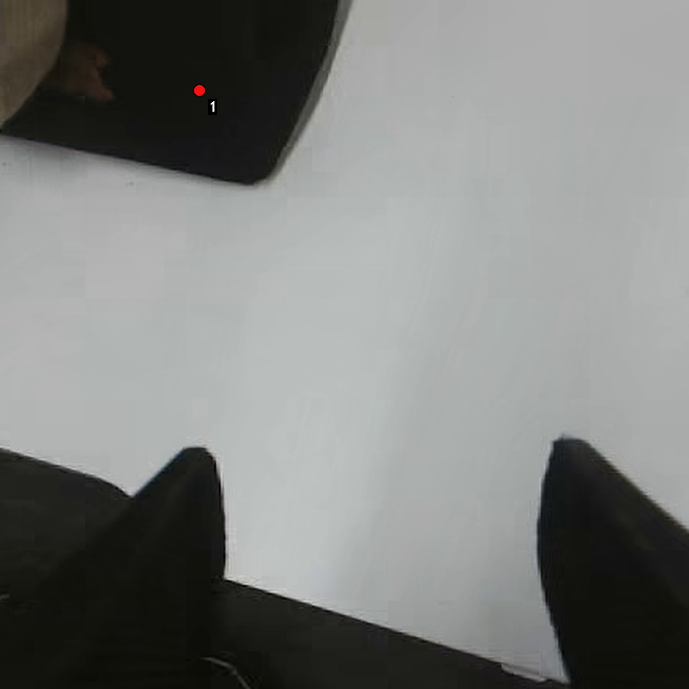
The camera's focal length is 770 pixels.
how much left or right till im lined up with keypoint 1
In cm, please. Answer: 7.6 centimeters to the left.
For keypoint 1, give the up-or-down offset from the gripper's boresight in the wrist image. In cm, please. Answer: 3.4 centimeters up.
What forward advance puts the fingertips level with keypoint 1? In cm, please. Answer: Around 26.1 centimeters.
